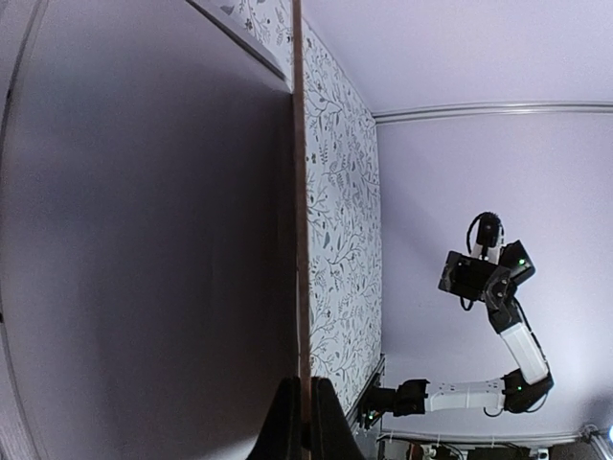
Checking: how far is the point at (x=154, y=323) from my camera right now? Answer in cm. 19.2
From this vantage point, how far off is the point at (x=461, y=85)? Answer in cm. 73.6
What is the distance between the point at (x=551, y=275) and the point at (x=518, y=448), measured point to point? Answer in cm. 56.3
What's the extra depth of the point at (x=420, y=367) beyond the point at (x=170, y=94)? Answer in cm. 68.0
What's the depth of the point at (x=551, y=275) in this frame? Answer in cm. 75.0
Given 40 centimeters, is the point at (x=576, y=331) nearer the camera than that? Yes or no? no
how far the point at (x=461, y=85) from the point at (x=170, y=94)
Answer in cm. 78.0
